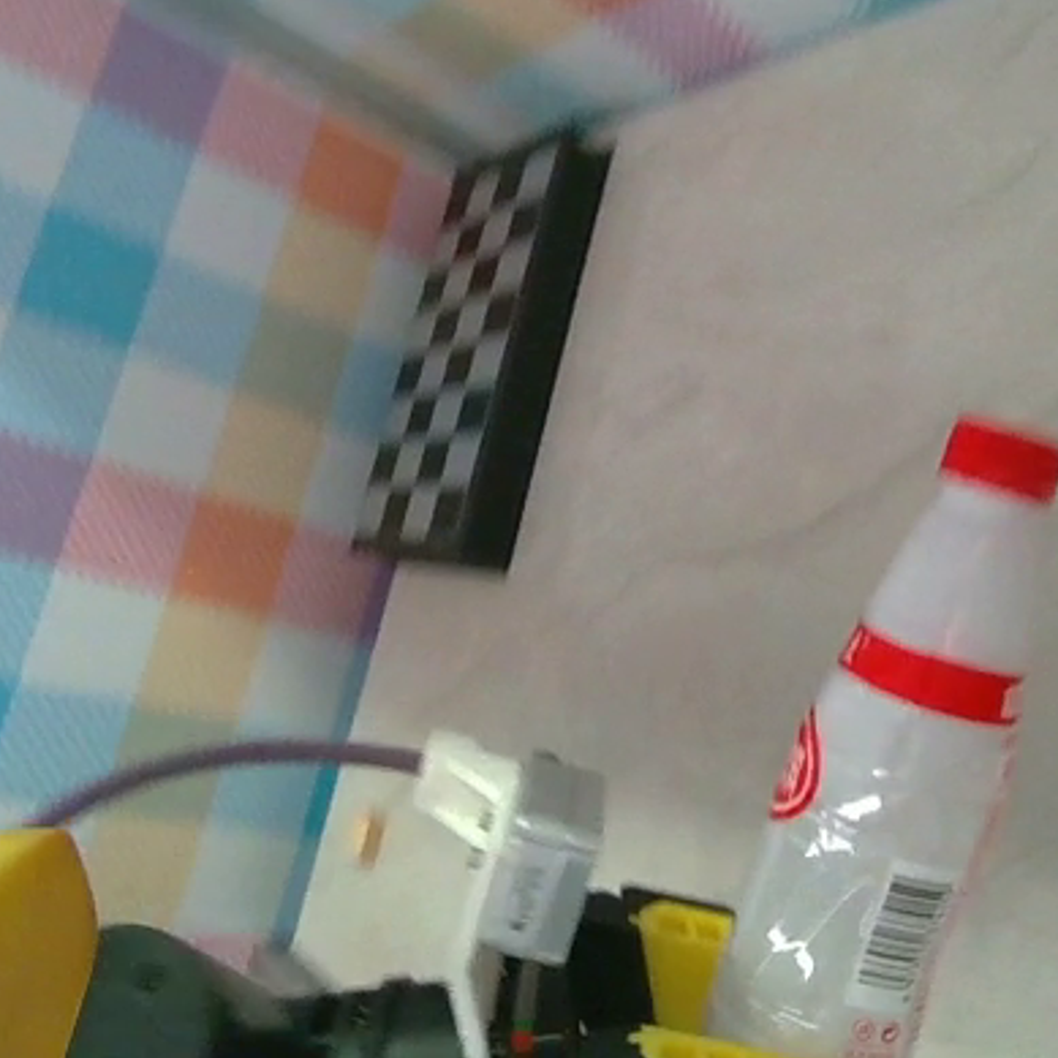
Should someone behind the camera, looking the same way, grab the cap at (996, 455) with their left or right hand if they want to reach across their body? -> Left.
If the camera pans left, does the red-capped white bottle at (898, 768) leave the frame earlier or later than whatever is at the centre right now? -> Earlier.
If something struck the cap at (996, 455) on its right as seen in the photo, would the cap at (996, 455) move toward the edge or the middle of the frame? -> The middle.
